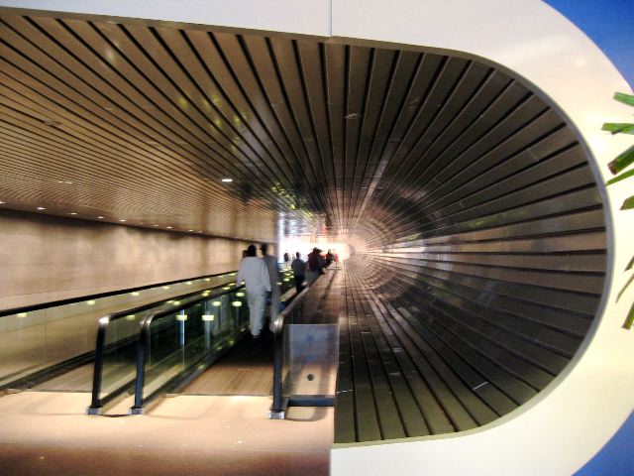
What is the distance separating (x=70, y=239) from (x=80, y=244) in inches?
21.5

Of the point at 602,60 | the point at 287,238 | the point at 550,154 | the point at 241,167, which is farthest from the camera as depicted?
the point at 287,238

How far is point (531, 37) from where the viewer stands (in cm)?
315

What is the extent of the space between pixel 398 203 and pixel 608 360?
941 cm

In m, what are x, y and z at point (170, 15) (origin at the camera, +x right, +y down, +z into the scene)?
(-0.88, -1.33, 3.19)

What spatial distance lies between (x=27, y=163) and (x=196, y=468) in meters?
5.81

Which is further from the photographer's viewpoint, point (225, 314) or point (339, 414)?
point (225, 314)

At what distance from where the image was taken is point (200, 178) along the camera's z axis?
31.2 feet

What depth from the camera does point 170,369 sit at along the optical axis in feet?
21.8

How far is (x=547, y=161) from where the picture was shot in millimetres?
4191

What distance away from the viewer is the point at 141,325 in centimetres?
608

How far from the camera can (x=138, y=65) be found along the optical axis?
4.08m

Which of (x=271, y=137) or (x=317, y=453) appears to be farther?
(x=271, y=137)

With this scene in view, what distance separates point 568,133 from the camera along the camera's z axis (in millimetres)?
3699

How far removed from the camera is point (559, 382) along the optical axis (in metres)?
3.22

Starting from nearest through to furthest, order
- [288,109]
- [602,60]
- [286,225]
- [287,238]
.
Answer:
[602,60], [288,109], [286,225], [287,238]

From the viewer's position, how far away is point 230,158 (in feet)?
25.3

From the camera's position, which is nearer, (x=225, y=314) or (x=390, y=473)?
(x=390, y=473)

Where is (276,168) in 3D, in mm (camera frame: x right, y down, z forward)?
(-656, -1141, 8703)

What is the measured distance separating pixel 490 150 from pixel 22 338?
655 centimetres

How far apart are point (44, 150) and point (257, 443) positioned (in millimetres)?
4895

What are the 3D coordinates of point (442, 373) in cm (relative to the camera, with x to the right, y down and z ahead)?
(138, 149, 587)

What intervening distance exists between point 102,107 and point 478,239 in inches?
192
